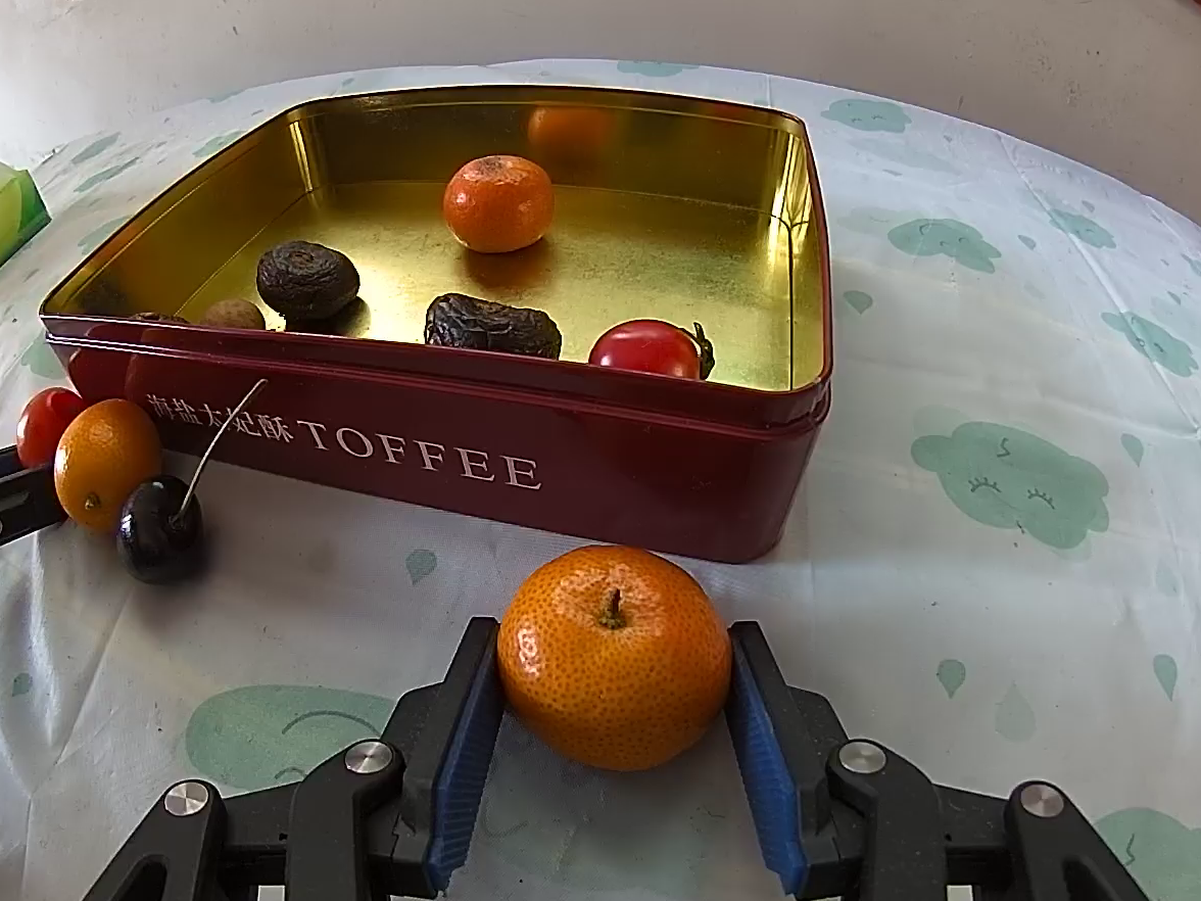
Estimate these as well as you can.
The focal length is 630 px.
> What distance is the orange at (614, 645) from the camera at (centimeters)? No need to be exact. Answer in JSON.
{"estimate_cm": 10}
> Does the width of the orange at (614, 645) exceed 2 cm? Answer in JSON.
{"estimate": true}
